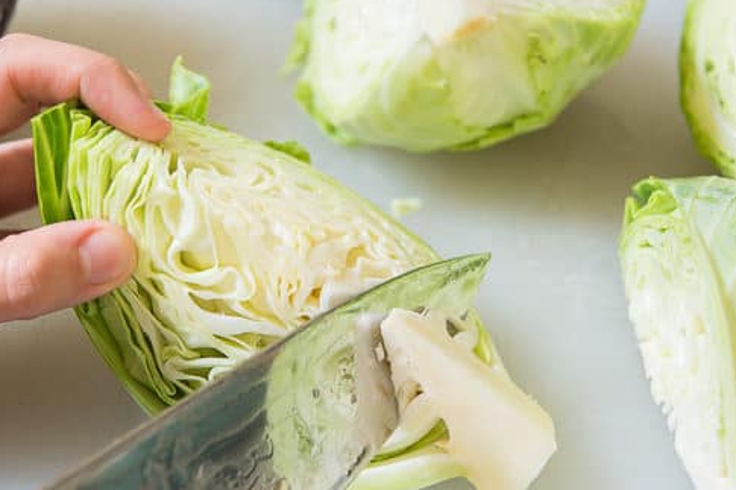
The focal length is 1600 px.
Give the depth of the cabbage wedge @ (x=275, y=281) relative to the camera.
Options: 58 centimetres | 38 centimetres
38 centimetres

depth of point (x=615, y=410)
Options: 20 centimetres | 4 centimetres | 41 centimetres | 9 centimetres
41 centimetres

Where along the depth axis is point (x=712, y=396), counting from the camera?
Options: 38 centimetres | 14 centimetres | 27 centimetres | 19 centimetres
38 centimetres

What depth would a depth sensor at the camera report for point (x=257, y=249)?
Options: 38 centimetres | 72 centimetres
38 centimetres

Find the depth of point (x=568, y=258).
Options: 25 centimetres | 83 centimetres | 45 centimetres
45 centimetres

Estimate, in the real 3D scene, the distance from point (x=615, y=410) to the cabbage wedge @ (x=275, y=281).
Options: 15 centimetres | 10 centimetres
10 centimetres

